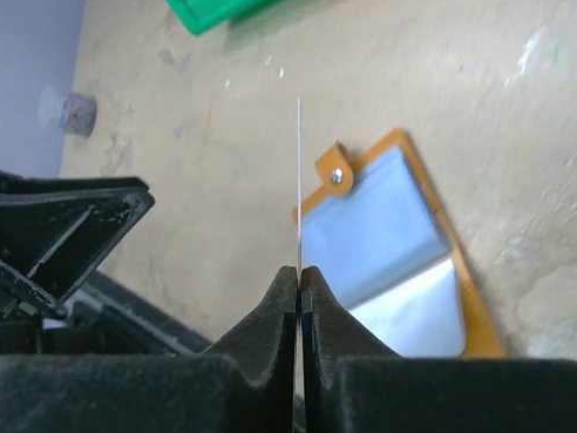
Find the distance between the spot at pixel (x=178, y=73) and the camera. [centimetres] A rough figure will do. Leave out the unit.
Answer: 47
What's farther from the viewpoint: the spot at pixel (x=482, y=349) or the spot at pixel (x=406, y=105)?
Answer: spot at pixel (x=406, y=105)
How far off is the spot at pixel (x=82, y=102) from whoever took this picture (centimetres)? A rough figure will do. Leave out the unit.
Answer: 60
Would you say the spot at pixel (x=516, y=9) lies more than 40 cm from where the camera is?
Answer: No.
I'm trying to tell which is farther from the camera, the spot at pixel (x=51, y=56) or the spot at pixel (x=252, y=27).
Answer: spot at pixel (x=51, y=56)
